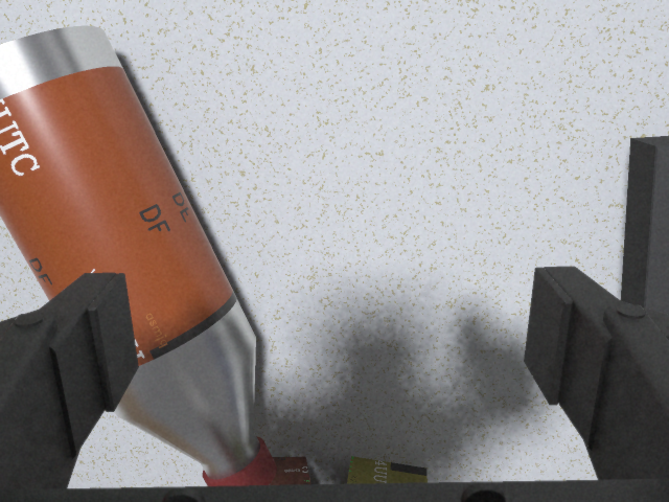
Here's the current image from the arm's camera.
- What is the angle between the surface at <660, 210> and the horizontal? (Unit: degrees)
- 0°.
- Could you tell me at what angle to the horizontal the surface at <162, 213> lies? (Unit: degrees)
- 66°.
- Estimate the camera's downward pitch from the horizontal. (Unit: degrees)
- 71°.
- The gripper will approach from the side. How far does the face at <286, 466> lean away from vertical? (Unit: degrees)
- 0°.
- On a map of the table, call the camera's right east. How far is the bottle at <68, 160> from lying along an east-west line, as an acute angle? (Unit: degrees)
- 67°.
